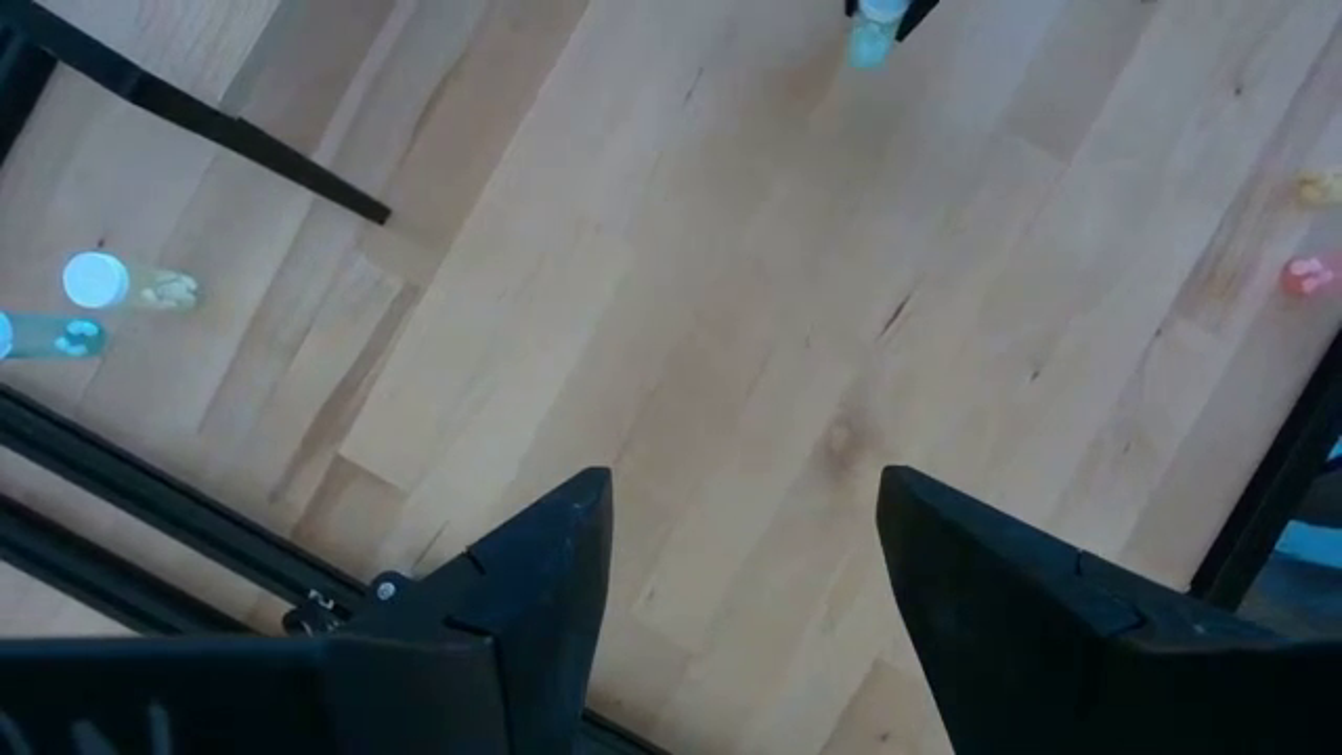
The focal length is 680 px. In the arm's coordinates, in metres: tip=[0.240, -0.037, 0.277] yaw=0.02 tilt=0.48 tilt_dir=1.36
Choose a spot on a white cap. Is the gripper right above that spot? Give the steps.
White cap: at (95, 275)
Going straight down, the gripper lands at: (639, 476)
Gap right in the picture ≈ -0.261 m
Gap up in the picture ≈ 0.096 m
Picture right, in the arm's axes = (cos(yaw), sin(yaw)) = (cos(0.02), sin(0.02)) = (1.000, 0.020)
Picture up, in the arm's axes = (-sin(yaw), cos(yaw)) = (-0.020, 1.000)
Move = gap right · picture right + gap up · picture up = -0.261 · (1.000, 0.020) + 0.096 · (-0.020, 1.000) = (-0.263, 0.091) m
Target = tip + move = (0.240, -0.037) + (-0.263, 0.091) = (-0.023, 0.054) m
Length of the move = √((-0.263)² + 0.091²) = 0.278 m
Lined up (within 0.02 m)? 0.278 ≥ 0.02, so no
